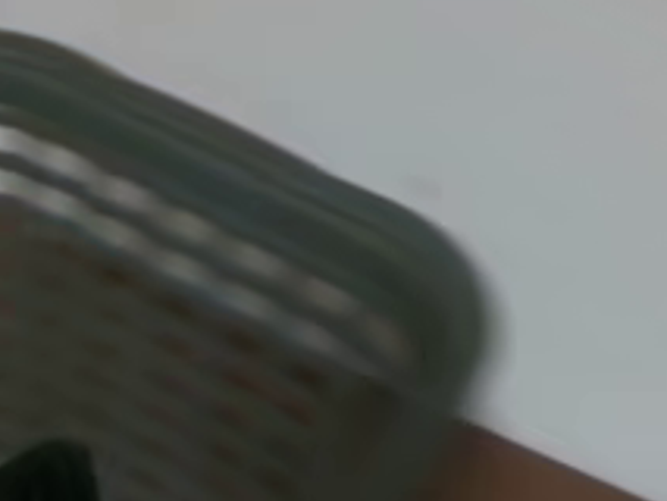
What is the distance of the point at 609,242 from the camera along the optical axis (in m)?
0.60

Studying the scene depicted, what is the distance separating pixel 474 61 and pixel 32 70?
0.24 m

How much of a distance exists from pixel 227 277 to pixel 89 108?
95 mm

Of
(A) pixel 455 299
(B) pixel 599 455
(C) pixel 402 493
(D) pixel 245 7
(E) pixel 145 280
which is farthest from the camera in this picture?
(B) pixel 599 455

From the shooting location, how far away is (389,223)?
1.410 feet

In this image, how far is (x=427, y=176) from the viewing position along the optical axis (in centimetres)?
63.6

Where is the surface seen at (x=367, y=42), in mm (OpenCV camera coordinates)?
(21, -124, 605)

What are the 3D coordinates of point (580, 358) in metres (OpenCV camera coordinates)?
(0.161, 0.071, 0.655)

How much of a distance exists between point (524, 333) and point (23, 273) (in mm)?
309

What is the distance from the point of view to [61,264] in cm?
50.9

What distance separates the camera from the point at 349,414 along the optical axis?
1.492 ft

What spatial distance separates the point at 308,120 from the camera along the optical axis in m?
0.66

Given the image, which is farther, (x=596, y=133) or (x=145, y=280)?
(x=596, y=133)

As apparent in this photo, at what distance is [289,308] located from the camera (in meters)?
0.45

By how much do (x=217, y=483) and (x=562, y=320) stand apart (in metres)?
0.24

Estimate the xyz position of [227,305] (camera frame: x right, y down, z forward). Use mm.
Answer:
(-45, 23, 471)

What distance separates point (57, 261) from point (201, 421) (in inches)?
3.96

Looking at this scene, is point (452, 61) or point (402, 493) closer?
point (402, 493)

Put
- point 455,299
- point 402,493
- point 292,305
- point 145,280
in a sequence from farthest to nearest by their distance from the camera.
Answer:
point 145,280 → point 292,305 → point 455,299 → point 402,493

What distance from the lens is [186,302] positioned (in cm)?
48.3

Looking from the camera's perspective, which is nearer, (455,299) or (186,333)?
(455,299)

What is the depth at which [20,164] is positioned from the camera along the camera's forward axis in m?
0.49

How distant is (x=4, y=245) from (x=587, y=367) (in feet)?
1.17
